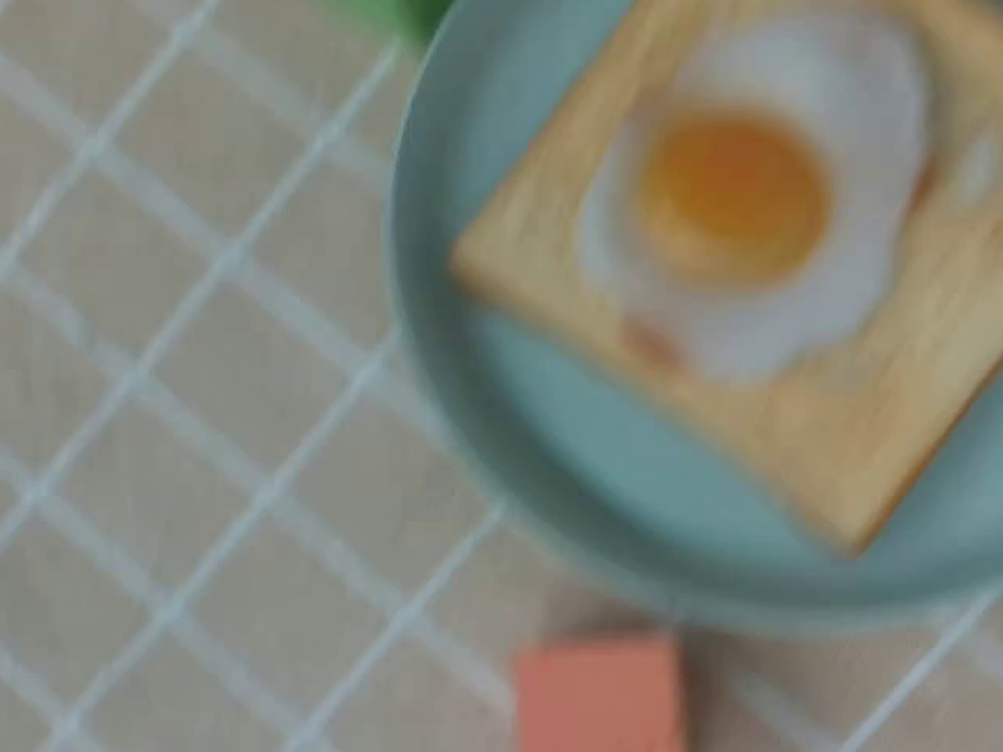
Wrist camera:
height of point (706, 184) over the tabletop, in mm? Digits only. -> 26
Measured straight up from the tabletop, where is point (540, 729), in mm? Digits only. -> 34
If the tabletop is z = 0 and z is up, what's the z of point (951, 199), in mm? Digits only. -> 19
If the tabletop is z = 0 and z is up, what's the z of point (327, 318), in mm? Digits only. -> 0
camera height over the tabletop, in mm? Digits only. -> 333
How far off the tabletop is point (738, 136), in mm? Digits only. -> 24
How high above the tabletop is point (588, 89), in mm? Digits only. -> 18
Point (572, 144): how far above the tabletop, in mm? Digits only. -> 19
